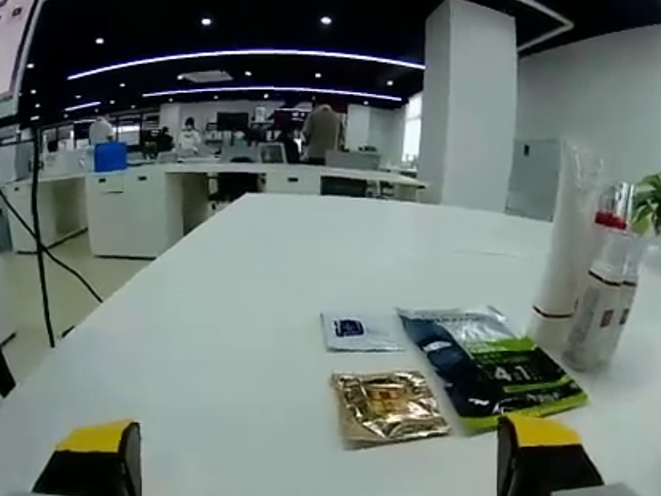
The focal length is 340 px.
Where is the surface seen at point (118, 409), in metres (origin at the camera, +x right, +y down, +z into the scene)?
(-0.124, 0.093, 0.152)

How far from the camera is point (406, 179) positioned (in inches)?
103.92

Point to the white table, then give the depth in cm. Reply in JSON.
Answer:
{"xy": [236, 345], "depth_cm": 23.6}

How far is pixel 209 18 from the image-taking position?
3215 millimetres

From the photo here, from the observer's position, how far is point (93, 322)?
0.234 m

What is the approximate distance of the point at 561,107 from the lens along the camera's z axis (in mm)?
2406

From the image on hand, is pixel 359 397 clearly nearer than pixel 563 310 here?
Yes

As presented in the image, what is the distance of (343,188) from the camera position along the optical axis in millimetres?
2942

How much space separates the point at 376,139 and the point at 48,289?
4.714 meters

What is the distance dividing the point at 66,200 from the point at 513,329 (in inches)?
142.44

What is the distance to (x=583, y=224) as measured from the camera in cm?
22.2

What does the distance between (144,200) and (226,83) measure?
3.348 m

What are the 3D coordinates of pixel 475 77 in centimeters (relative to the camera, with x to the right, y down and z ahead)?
(118.8, -140.0, 231.3)

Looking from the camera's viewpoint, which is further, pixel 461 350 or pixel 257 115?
pixel 257 115

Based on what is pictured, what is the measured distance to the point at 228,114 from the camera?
468.0 cm

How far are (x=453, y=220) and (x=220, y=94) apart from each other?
5.003 m

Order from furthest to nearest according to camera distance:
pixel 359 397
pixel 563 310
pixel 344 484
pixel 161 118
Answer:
pixel 161 118, pixel 563 310, pixel 359 397, pixel 344 484

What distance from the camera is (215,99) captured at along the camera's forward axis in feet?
15.626
